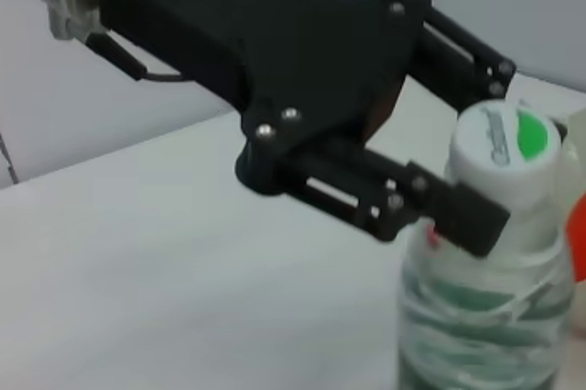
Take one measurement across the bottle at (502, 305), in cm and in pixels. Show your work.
Actual size ≈ 5.8 cm
Opposite edges: (399, 286), (567, 317)
Size in the image = √((567 − 399)² + (317 − 286)²) = 171 px
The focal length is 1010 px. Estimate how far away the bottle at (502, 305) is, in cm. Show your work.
Distance from the camera = focal length × actual size / size in the image = 1010 × 5.8 / 171 = 34.3 cm
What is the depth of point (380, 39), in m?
0.31
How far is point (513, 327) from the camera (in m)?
0.34
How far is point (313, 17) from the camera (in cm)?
31.2
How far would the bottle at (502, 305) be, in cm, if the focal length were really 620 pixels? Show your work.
Distance from the camera = focal length × actual size / size in the image = 620 × 5.8 / 171 = 21.0 cm
